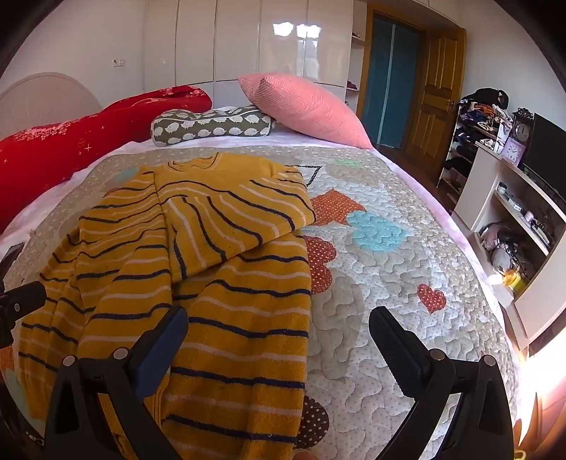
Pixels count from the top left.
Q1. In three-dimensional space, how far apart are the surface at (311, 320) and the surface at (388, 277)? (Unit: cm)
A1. ~10.9 cm.

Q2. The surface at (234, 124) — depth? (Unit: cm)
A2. ~60.3 cm.

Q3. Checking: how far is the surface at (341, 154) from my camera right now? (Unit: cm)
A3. ~52.6 cm.

